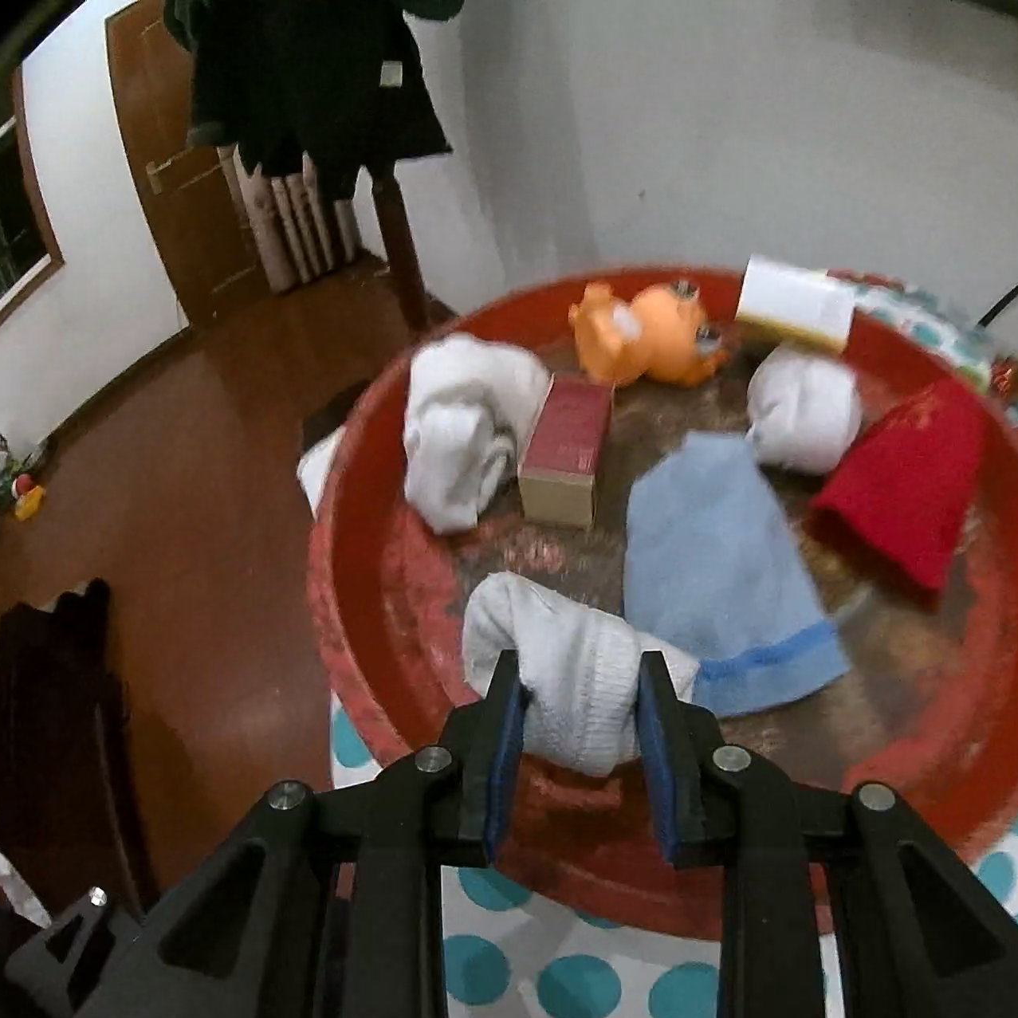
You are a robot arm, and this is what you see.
If this photo were rotated a quarter turn clockwise, which part would the red cloth located at (902, 485) end up in, bottom or top?
bottom
Were the photo reflected across its vertical midline, where would the round red tray located at (343, 558) end up, left or right?
right
In pixel coordinates with the origin at the top-left and y increasing downward, which has the larger y value: the white sock located at (575, 678) or the orange toy?
the white sock
If the two were slid sideways, each keeping its distance from the camera, until they overlapped in the picture, which of the orange toy or the white sock located at (575, 678) would be on top?
the white sock
